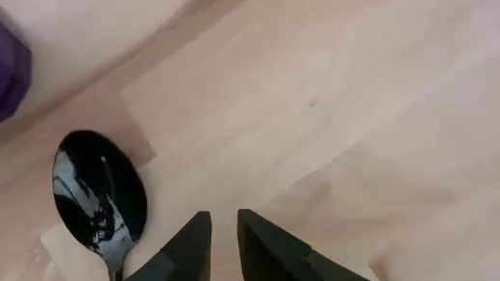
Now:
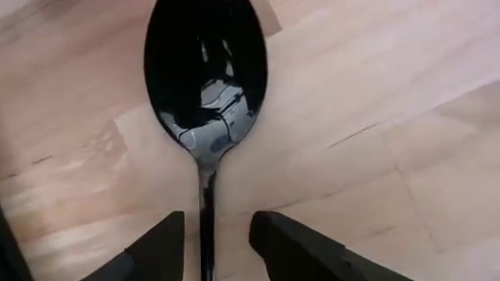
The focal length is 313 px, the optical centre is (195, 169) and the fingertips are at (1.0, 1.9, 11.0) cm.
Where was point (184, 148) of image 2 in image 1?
[95, 253]
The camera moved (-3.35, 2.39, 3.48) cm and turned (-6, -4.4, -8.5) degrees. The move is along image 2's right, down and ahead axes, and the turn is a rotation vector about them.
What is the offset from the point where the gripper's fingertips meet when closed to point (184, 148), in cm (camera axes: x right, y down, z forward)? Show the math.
In image 1: (95, 253)
Lens distortion: small
With the camera's turn undone = (95, 253) rotated by (6, 4.4, 8.5) degrees = (114, 204)
Parallax in x = 114 - 184 = -70 px
Pixels from centre = 114 - 195 = -81 px
Depth = (focal length × move right - pixels from centre × move ahead) / parallax = (313 × (-3.35) - (-81) × 3.48) / (-70) = (-1048.55 - (-281.88)) / (-70) = -766.67 / (-70) = 11.0 cm
Right of the camera = (x - centre x) × depth / focal length = (184 - 195) × 11.0 / 313 = -0.4 cm
Down from the camera = (y - centre y) × depth / focal length = (148 - 169) × 11.0 / 313 = -0.7 cm
Offset = (right, down, depth) - fingertips = (-0.4, -0.7, 11.0) - (1.0, 1.9, 11.0) = (-1.4, -2.6, 0.0) cm
Between the fingers? no
